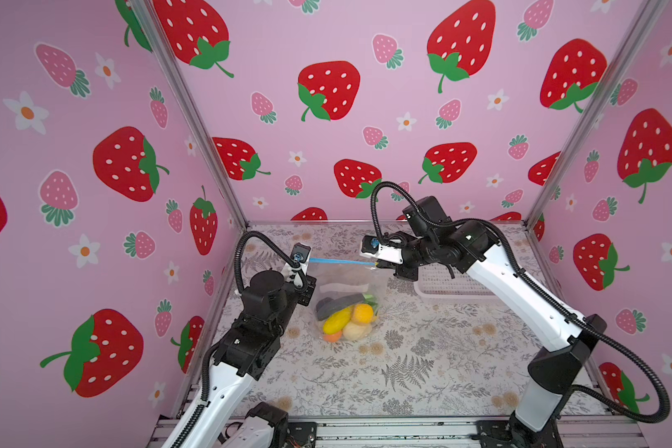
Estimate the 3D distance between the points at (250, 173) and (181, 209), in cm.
29.3
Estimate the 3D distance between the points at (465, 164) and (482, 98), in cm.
22.1
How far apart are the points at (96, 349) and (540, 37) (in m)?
1.260
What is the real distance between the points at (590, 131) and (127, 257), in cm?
132.6
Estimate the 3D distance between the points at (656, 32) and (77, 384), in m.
1.495
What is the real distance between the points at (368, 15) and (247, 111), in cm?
44.0
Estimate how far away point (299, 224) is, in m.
1.247
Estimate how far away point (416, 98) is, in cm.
90.4
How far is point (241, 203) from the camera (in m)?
1.197
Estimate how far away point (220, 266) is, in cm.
115.3
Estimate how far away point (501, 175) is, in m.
1.112
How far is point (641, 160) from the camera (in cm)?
76.1
